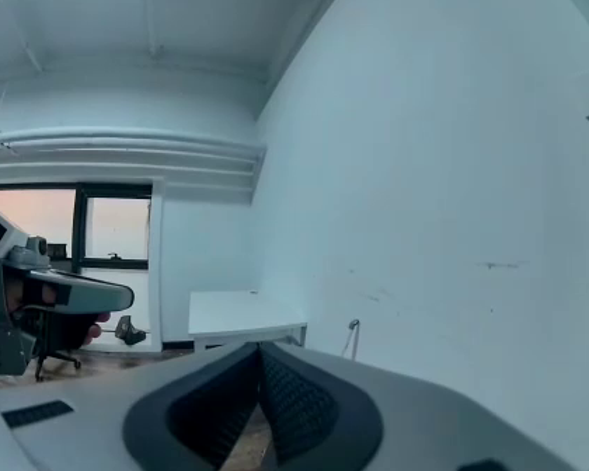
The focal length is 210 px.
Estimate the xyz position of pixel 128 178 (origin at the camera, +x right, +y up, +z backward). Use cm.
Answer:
(-169.6, 60.4, -174.1)

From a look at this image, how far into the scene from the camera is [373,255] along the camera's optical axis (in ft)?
2.461

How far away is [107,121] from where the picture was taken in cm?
148.4

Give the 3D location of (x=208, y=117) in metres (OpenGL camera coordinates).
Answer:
(-0.894, 1.296, -1.985)

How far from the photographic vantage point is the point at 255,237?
2.065 meters

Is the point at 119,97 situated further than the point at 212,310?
Yes

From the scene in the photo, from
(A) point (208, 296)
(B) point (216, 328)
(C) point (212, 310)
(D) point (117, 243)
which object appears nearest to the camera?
(B) point (216, 328)

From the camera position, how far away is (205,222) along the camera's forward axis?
2060 mm

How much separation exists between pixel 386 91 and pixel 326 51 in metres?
0.625

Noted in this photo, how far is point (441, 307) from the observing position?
0.511m

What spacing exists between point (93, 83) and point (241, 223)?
7.764 ft

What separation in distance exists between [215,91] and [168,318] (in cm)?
257.2

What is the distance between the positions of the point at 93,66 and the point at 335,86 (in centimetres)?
271.6

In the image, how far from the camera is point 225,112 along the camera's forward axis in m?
2.073

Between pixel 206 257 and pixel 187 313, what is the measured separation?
635 millimetres

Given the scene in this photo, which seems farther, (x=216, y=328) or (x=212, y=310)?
(x=212, y=310)

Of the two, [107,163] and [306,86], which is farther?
[107,163]

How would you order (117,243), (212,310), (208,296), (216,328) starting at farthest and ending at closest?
(117,243), (208,296), (212,310), (216,328)

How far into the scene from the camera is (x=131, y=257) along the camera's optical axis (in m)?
1.904

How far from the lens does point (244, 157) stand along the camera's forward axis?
2.029 meters

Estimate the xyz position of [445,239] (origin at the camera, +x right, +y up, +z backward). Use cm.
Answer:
(40.1, -0.9, -52.0)

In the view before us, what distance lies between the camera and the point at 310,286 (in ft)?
3.647

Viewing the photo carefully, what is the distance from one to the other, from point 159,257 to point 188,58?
2.347m
